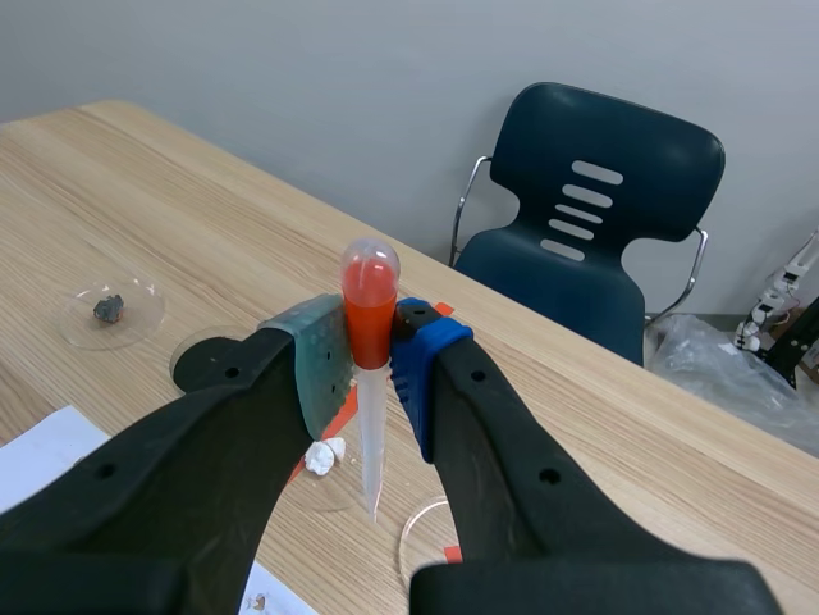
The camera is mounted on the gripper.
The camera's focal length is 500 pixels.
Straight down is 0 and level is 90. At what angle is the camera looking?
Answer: 47°
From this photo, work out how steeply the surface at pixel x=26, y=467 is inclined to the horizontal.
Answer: 1°
